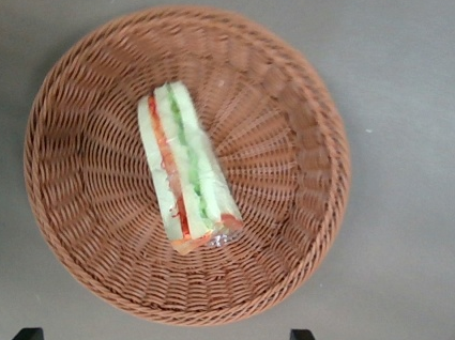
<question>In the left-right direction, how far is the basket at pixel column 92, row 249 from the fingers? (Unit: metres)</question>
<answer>left: 0.098</answer>
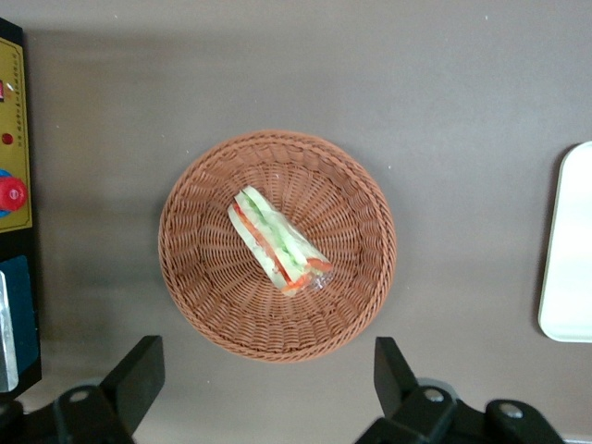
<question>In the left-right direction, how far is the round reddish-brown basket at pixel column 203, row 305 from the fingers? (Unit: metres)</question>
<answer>left: 0.113</answer>
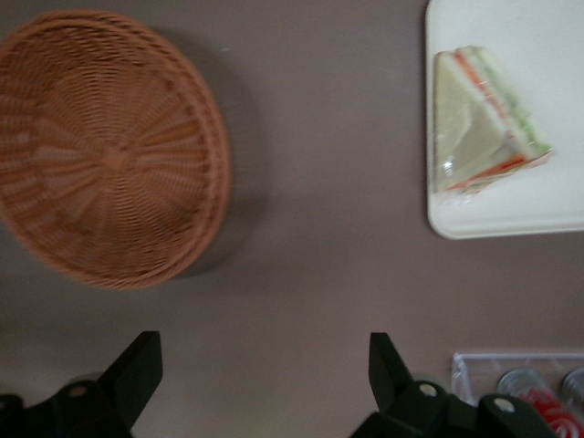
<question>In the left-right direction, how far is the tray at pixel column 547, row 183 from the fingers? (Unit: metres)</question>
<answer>right: 0.291</answer>
